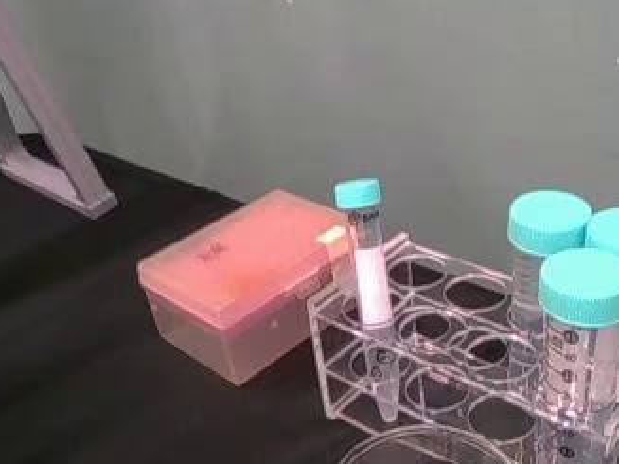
camera-to-pixel x=413, y=205 distance (cm) = 89.5
depth at pixel x=156, y=362 (cm) = 45.5
pixel x=231, y=341 z distance from camera (cm) = 40.9
deeper of pixel x=459, y=38 and pixel x=48, y=224 = pixel x=459, y=38
pixel x=477, y=2 distance to camera (cm) = 70.1
viewer distance to pixel x=411, y=6 (cm) = 75.8
distance pixel x=156, y=362 to pixel x=48, y=224 (cm) = 23.6
